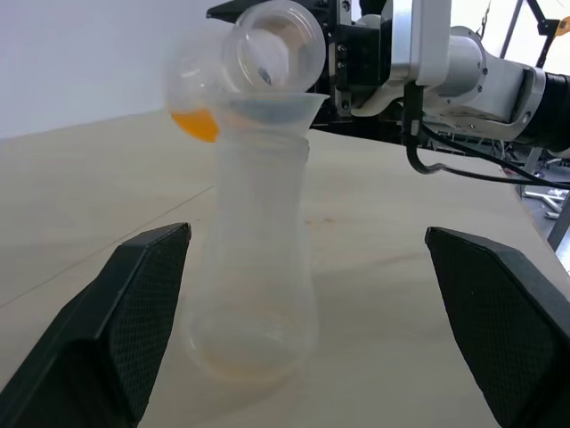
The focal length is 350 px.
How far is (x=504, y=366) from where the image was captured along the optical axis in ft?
0.220

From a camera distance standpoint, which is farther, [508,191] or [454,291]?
[508,191]

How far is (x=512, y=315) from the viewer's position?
6.6 centimetres

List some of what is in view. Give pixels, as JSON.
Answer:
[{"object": "funnel", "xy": [272, 109]}, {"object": "bottle", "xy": [259, 259]}, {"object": "tilted flask", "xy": [259, 50]}]

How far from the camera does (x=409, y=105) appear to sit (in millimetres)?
207

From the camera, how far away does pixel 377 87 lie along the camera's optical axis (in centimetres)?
20.8

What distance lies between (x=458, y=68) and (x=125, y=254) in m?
0.255

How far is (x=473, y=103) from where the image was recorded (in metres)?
0.268

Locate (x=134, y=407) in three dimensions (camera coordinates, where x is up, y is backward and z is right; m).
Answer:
(-0.036, -0.065, -0.028)

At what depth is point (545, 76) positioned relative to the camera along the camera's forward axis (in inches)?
10.89

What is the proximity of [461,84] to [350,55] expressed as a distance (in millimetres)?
105

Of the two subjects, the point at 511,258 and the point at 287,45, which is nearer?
the point at 511,258

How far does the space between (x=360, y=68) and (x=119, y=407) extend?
197 mm

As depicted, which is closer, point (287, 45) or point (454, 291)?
point (454, 291)

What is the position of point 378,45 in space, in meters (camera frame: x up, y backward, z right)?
(0.097, -0.198, 0.053)

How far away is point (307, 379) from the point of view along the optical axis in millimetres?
191

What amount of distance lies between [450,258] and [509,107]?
25.7cm

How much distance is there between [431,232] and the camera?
4.06 inches
